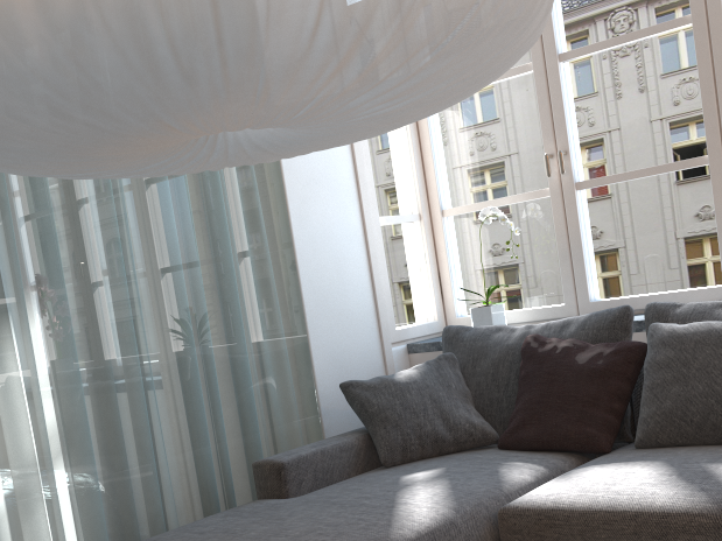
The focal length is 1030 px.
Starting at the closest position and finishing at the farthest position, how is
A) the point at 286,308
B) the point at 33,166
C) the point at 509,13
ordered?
the point at 509,13, the point at 33,166, the point at 286,308

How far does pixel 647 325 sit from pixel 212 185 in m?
1.65

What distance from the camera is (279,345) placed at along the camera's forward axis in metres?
4.02

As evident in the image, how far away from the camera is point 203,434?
367 centimetres

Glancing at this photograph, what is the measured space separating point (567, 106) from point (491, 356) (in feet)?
62.8

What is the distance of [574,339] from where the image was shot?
12.1 ft

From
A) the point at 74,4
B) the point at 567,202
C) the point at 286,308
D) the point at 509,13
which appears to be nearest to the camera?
the point at 74,4

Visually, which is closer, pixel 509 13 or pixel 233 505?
pixel 509 13

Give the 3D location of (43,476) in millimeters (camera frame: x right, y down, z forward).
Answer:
(-991, 640, 3151)

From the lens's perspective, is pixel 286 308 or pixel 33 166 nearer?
pixel 33 166

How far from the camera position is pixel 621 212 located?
63.2 m

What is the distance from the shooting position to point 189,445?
3.61 meters

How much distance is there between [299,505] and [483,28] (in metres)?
1.76

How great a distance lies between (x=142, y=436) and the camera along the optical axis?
11.4 feet

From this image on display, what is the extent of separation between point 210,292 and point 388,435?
838 millimetres

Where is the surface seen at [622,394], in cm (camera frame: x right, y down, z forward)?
(88, 42, 346)

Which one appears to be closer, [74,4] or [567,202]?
[74,4]

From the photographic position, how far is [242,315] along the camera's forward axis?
3888 millimetres

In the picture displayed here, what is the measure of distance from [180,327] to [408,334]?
4.30 ft

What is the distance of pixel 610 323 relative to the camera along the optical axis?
3687 millimetres

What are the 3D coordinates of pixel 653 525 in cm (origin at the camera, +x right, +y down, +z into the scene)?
(76, 66, 264)

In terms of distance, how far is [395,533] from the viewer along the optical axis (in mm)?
2724

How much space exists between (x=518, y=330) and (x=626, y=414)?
1.86 feet
